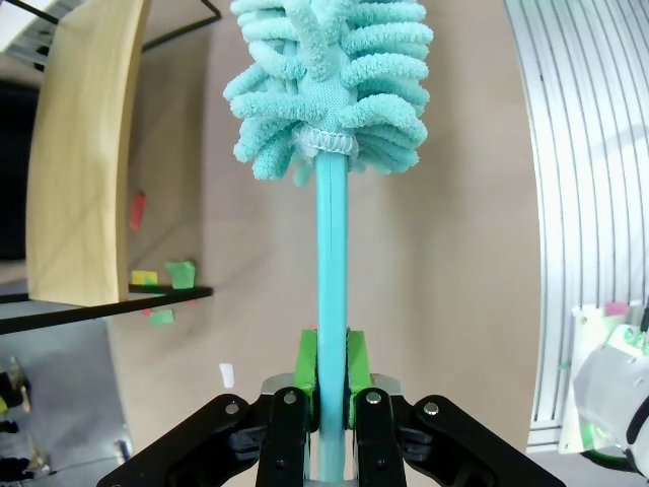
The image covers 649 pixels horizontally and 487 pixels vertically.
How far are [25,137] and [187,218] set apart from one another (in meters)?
0.356

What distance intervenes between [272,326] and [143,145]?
0.335 m

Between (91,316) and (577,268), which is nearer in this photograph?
(91,316)

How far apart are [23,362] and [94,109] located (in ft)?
9.981

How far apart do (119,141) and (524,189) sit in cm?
41.8

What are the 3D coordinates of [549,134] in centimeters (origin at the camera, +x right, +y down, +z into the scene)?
(33.4, -17.2, 47.0)

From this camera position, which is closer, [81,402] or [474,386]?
[474,386]

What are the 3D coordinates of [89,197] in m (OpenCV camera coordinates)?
(-0.242, -0.052, 0.316)

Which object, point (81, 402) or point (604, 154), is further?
point (81, 402)

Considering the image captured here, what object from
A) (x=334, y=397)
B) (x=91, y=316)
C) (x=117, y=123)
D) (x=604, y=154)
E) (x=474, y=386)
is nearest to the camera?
(x=334, y=397)

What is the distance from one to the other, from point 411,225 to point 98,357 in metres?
2.106

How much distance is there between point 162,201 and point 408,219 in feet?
1.104

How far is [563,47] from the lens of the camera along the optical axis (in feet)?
1.488

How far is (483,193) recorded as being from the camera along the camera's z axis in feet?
1.204

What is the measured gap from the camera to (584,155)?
0.452m

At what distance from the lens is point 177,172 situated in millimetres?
475

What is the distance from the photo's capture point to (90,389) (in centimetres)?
182.8

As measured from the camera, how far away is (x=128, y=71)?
1.001 ft

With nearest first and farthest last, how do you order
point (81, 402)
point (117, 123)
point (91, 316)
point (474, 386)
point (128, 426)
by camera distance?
1. point (91, 316)
2. point (117, 123)
3. point (474, 386)
4. point (128, 426)
5. point (81, 402)

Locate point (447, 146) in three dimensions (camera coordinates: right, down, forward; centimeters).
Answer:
(13.0, -11.1, 37.7)

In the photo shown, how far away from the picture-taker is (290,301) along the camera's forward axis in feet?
1.401

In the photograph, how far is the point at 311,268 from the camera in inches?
16.52

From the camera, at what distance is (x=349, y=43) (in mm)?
108
